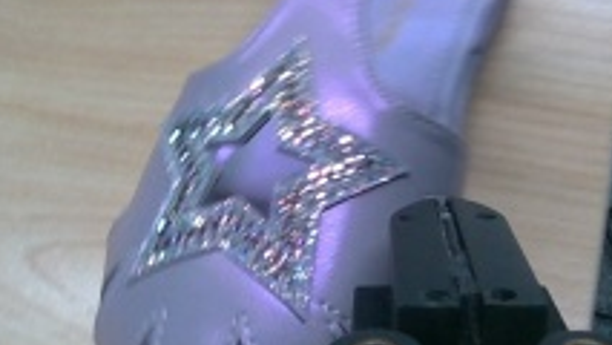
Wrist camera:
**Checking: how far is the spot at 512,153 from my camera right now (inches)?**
approximately 6.4in

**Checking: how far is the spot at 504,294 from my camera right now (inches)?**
approximately 3.1in

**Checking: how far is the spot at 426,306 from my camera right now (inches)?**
approximately 3.0in

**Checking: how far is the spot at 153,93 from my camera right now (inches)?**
approximately 7.8in

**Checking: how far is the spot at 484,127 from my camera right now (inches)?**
approximately 6.6in

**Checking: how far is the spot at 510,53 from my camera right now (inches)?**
approximately 7.3in

